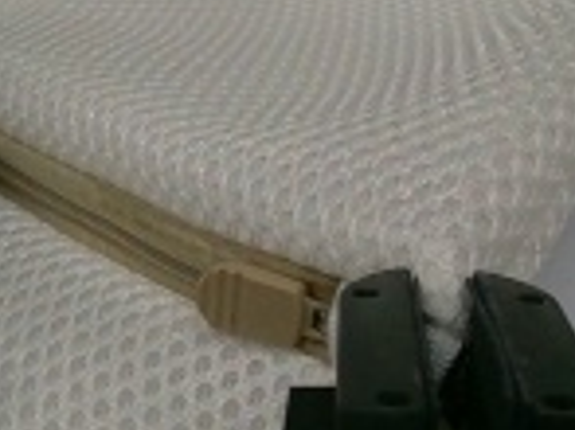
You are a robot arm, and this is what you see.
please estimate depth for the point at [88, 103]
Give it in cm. 14.6 centimeters
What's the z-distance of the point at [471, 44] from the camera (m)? 0.168 meters
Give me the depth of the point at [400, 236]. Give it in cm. 10.2 centimeters
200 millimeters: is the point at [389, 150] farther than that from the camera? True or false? false
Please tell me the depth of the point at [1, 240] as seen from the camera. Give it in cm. 14.2 centimeters
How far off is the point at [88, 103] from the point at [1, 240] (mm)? 26 millimeters
